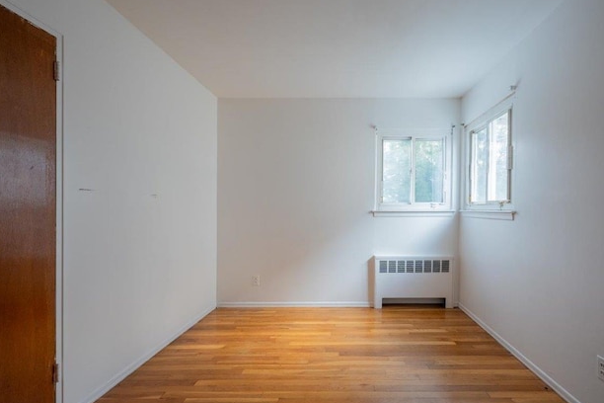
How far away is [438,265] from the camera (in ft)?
12.1

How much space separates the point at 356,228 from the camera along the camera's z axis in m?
3.81

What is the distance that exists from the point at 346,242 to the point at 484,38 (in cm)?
242

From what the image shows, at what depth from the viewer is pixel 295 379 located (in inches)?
86.2

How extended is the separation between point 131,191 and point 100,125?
517mm

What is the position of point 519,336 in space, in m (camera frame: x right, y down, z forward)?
(1.73, 1.07, 2.46)

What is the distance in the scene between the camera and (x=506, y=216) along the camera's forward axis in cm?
265

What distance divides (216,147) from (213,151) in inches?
4.0

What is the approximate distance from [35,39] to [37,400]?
180 cm

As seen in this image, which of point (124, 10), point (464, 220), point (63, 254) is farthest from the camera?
point (464, 220)

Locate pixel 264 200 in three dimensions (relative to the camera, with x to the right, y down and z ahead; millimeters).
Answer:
(-469, -19, 3852)

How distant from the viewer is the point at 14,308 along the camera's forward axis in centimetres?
146

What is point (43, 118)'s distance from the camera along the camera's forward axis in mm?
1613

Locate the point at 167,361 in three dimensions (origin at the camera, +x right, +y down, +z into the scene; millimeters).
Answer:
(-1070, 1267, 2485)

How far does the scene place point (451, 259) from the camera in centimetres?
371

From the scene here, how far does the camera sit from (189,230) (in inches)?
126

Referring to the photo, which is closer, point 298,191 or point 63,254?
point 63,254

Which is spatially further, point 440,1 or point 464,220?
point 464,220

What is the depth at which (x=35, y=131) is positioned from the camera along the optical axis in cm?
156

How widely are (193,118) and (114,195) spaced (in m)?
1.44

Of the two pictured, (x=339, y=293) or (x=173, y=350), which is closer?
(x=173, y=350)

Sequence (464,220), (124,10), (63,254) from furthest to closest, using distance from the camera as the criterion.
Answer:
1. (464,220)
2. (124,10)
3. (63,254)

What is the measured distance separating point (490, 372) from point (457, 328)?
86 cm
